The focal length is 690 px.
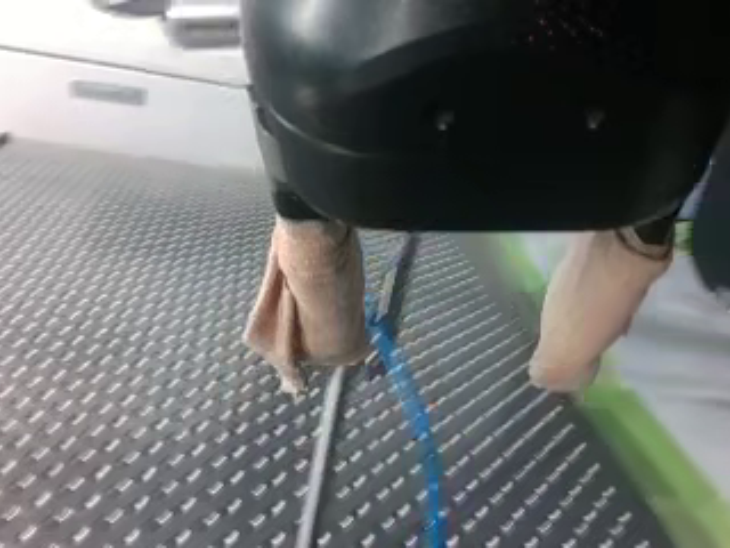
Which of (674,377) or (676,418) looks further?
(674,377)

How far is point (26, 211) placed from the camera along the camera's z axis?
61.4 centimetres

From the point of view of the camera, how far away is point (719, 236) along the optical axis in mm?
830

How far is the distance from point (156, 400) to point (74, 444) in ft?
0.171

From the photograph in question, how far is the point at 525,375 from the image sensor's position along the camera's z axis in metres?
0.481

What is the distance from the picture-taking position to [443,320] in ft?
1.786

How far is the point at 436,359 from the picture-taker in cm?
48.3

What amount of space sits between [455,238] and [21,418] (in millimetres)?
485

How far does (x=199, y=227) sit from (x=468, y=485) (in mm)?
389

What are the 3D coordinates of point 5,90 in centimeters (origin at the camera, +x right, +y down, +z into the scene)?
(-58.2, -29.8, 118.9)

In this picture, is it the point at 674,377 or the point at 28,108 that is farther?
the point at 28,108

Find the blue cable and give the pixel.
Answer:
(416, 430)

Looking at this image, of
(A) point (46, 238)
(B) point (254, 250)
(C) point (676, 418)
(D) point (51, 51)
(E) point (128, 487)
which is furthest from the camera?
(D) point (51, 51)

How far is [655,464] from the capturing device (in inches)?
15.85

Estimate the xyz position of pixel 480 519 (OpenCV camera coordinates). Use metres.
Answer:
(0.057, 0.121, 0.335)

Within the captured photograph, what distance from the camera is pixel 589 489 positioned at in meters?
0.370

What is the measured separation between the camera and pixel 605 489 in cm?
37.3

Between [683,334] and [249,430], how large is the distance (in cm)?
44.8
